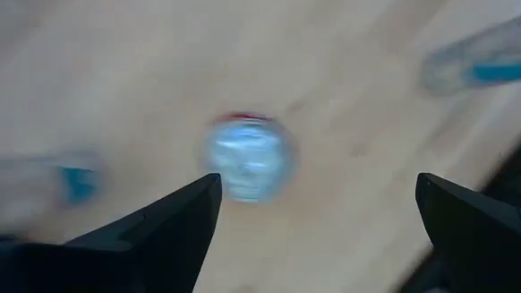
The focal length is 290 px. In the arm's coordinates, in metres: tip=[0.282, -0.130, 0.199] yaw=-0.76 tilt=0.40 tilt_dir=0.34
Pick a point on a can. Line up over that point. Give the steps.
Can: pixel (249, 152)
Going straight down, the gripper lands at: (262, 154)
Offset right in the image ≈ -0.016 m
Offset up in the image ≈ 0.002 m
Image right, in the arm's axes = (cos(yaw), sin(yaw)) = (cos(-0.76), sin(-0.76)) = (0.725, -0.689)
Image up, in the arm's axes = (-sin(yaw), cos(yaw)) = (0.689, 0.725)
Move = offset right × image right + offset up × image up = -0.016 × (0.725, -0.689) + 0.002 × (0.689, 0.725) = (-0.010, 0.012) m
Target = tip + move = (0.282, -0.130) + (-0.010, 0.012) = (0.272, -0.118) m
Length of the move = √((-0.010)² + 0.012²) = 0.016 m
Lined up before the move (within 0.02 m)? 0.016 < 0.02, so yes
